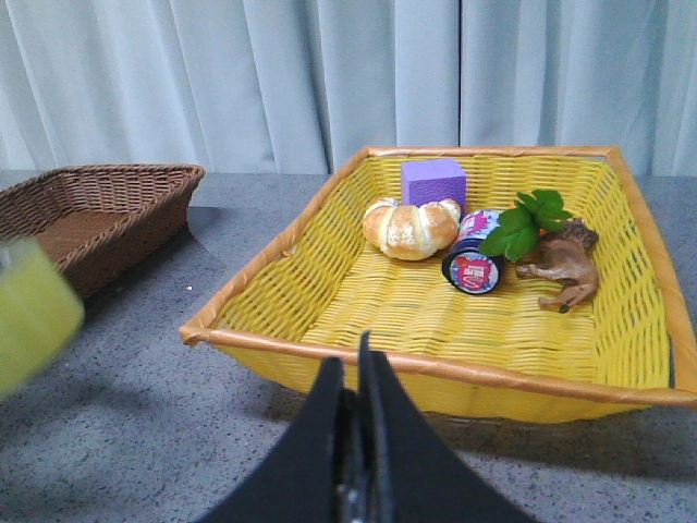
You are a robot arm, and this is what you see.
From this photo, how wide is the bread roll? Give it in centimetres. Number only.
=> 5.2
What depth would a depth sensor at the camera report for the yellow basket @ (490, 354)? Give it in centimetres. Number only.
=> 39.1
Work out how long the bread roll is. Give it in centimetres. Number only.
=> 9.3
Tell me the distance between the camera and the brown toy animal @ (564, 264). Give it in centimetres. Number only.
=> 44.3
